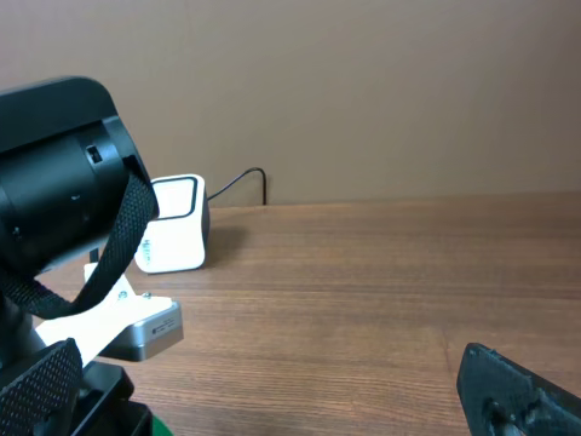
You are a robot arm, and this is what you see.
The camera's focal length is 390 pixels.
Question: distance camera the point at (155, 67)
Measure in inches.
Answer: 22.4 inches

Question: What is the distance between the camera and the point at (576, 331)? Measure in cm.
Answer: 34.5 centimeters

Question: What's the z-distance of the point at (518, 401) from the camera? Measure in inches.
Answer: 2.9 inches

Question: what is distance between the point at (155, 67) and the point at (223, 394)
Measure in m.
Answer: 0.467 meters

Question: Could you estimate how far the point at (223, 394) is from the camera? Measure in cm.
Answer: 31.6 centimeters

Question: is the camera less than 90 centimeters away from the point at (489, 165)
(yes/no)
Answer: yes

